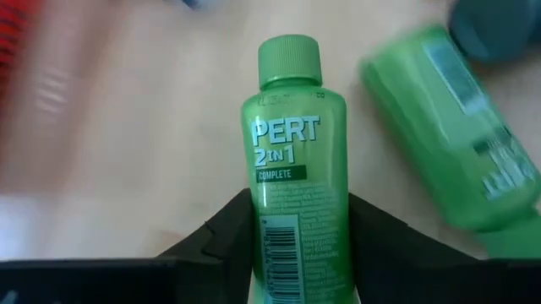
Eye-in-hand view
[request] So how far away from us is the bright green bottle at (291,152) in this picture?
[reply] 83 mm
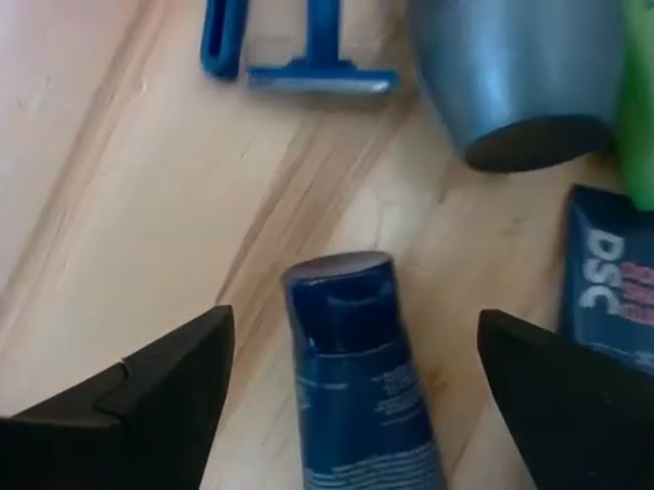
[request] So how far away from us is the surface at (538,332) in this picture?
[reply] 91 mm
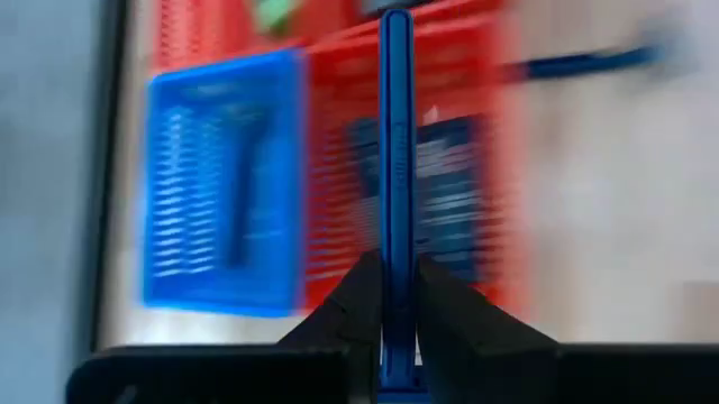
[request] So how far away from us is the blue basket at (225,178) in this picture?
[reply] 280 mm
